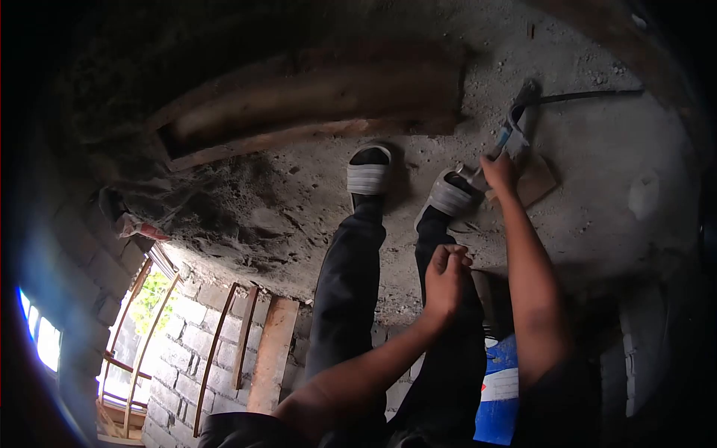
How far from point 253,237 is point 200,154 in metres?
0.46

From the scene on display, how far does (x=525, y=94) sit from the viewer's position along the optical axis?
1.222 feet

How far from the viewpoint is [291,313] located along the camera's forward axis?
1.37 meters

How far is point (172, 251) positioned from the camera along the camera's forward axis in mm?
1306

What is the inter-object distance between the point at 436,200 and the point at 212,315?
174.5 centimetres

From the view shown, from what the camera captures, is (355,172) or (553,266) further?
(355,172)

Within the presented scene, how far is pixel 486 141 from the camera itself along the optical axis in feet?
1.72

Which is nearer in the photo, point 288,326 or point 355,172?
point 355,172

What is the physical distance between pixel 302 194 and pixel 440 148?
46.3 centimetres

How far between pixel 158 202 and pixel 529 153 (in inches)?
52.57

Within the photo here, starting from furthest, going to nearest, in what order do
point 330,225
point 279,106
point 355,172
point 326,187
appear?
point 330,225
point 326,187
point 355,172
point 279,106

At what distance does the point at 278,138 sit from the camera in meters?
0.50

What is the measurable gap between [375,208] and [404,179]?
0.433 ft

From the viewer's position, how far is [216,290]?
1546 millimetres

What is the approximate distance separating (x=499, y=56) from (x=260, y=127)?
615mm

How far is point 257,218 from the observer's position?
0.84 m

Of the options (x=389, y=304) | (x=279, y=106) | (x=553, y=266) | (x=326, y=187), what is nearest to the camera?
(x=553, y=266)

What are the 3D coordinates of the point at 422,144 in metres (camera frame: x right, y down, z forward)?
(0.153, -0.215, 0.575)

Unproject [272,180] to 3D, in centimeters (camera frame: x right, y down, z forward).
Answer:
(-31.6, -15.1, 72.3)

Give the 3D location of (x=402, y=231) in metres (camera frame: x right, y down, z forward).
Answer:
(0.136, 0.024, 0.834)

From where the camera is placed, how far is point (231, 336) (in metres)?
1.33

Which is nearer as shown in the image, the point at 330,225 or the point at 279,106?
the point at 279,106

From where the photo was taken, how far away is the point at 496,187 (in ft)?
1.28
